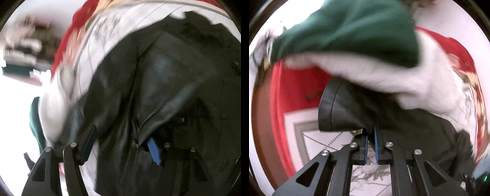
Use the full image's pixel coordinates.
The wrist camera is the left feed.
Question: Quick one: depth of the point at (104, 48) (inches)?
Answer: Approximately 8.8 in

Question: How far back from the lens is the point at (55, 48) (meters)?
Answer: Approximately 1.230 m

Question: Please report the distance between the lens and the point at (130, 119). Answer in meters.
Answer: Approximately 0.135 m

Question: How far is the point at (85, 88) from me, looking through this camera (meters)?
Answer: Approximately 0.245 m

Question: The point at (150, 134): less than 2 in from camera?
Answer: No

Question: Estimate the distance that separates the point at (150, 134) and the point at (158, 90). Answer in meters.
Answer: Approximately 0.052 m

